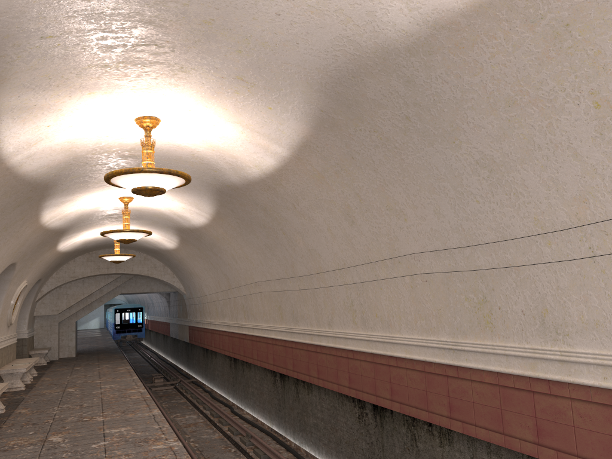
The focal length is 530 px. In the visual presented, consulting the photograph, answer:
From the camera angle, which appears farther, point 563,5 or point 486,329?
point 486,329

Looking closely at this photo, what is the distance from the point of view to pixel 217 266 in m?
14.0

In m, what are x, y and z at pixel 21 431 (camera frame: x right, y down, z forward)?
(-4.28, 3.04, 7.96)

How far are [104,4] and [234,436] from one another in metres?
9.37

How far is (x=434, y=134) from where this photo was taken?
4608 millimetres

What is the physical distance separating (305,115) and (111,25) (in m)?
2.10

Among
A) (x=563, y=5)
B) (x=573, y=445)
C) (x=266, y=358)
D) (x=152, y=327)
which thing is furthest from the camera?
(x=152, y=327)

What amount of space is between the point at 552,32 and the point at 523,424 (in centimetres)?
325

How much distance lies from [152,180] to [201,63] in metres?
1.66

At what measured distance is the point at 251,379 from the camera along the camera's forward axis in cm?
1306

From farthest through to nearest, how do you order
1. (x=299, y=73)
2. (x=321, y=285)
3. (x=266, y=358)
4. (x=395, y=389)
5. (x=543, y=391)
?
(x=266, y=358) > (x=321, y=285) > (x=395, y=389) > (x=299, y=73) > (x=543, y=391)

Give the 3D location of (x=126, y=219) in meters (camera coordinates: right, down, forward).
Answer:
(-3.66, -0.21, 10.79)

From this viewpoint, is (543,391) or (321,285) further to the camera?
(321,285)

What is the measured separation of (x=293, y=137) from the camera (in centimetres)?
612

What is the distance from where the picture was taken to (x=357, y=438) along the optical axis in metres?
7.78

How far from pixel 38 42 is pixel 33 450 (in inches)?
209

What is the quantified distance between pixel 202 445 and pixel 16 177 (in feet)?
22.3

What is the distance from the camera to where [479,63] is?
373 centimetres

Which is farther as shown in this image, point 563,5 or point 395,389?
point 395,389

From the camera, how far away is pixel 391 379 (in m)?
6.70

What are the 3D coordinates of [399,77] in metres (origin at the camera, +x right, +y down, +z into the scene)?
(0.76, -1.24, 4.32)

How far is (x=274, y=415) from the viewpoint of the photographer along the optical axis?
1141 cm

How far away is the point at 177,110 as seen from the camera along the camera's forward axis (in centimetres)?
618
